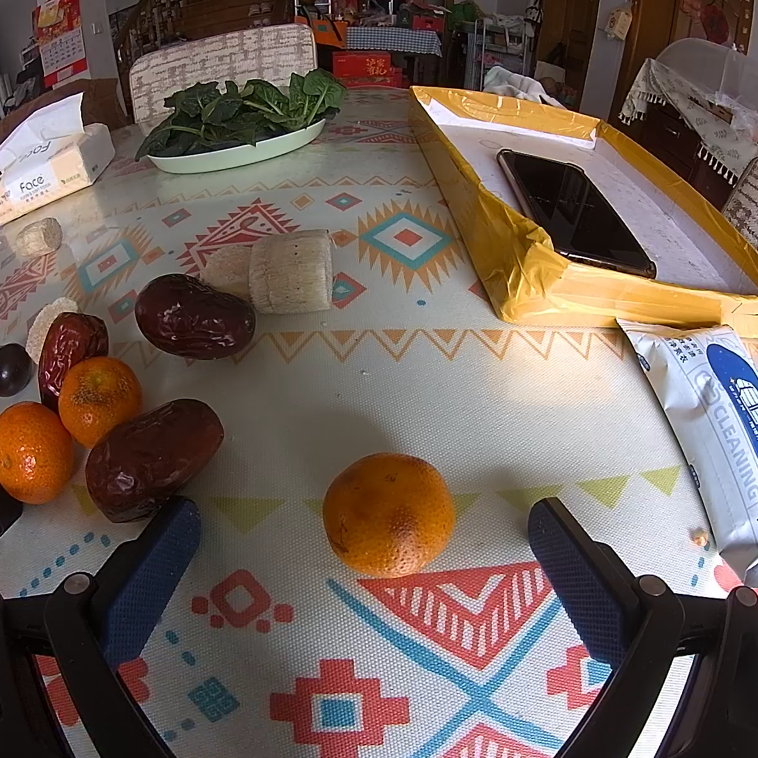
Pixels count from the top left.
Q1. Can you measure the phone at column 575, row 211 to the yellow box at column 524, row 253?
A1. roughly 12.4cm

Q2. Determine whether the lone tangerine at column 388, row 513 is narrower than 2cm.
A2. no

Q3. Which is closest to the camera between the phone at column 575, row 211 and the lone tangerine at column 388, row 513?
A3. the lone tangerine

